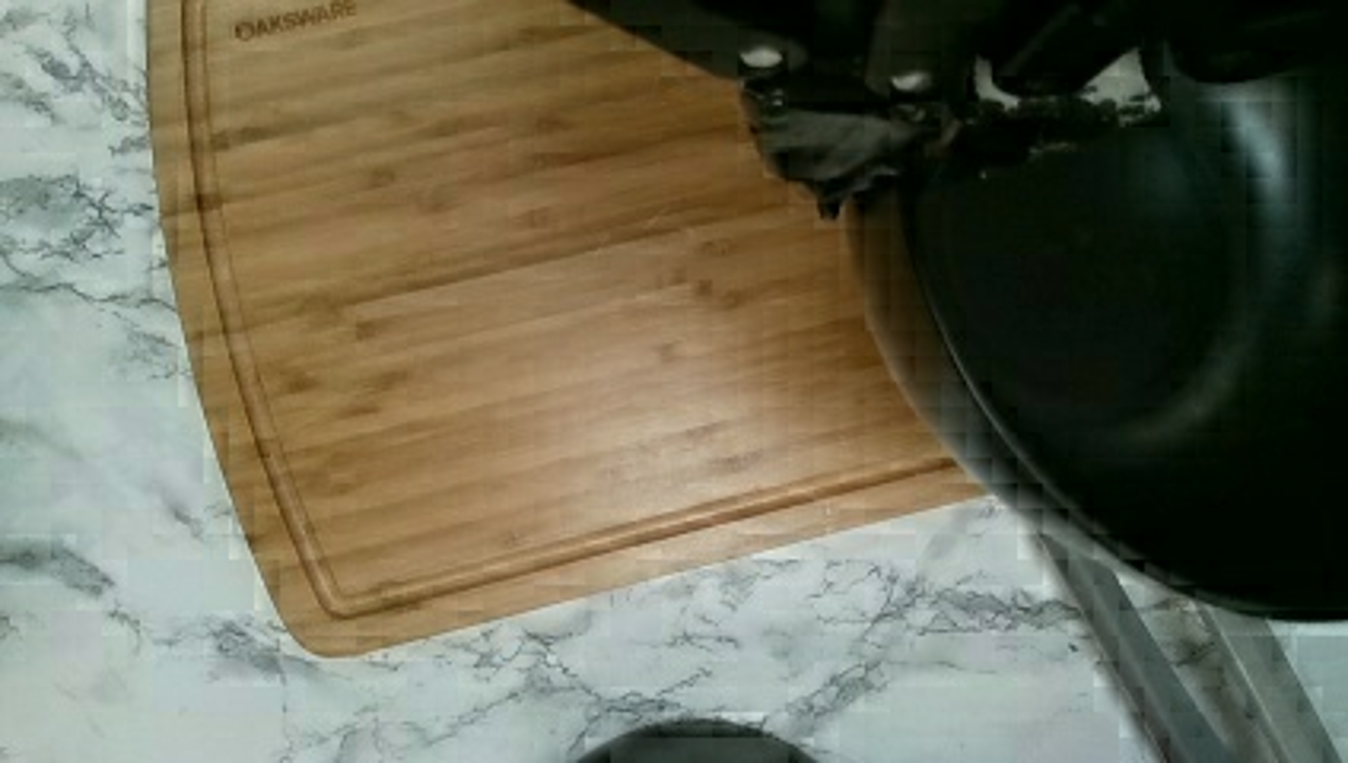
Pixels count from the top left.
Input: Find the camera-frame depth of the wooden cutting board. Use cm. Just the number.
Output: 39.6
